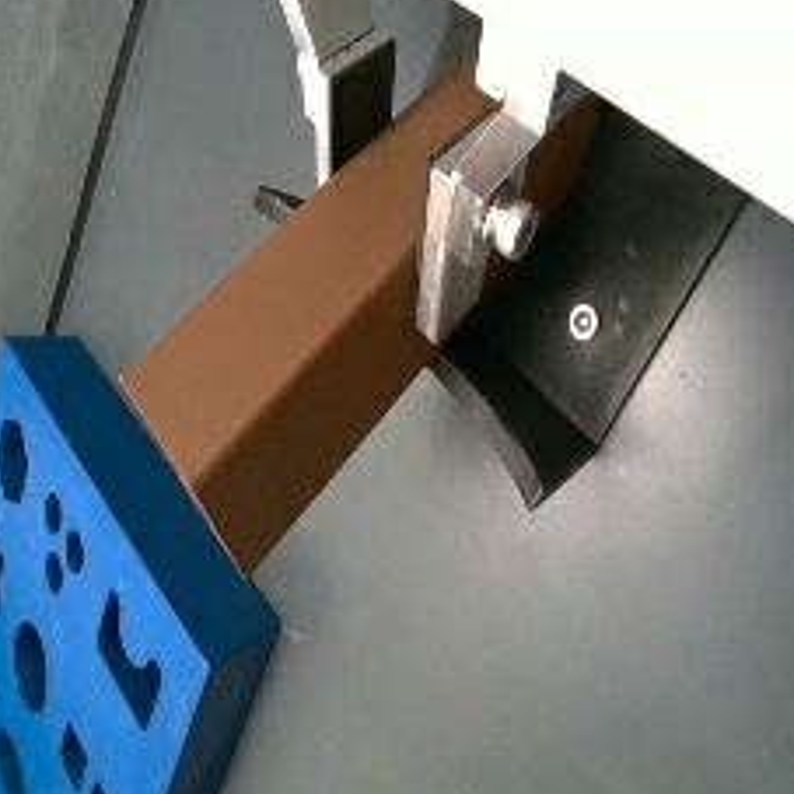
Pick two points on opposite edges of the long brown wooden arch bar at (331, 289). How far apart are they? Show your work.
Real size: about 5.2 cm
Edge pixels: (278, 236), (414, 372)
Size in the image = sqrt((414 - 278)^2 + (372 - 236)^2) = 192 px
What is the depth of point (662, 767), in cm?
19.0
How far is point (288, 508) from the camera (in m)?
0.14
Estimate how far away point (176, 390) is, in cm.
10.8
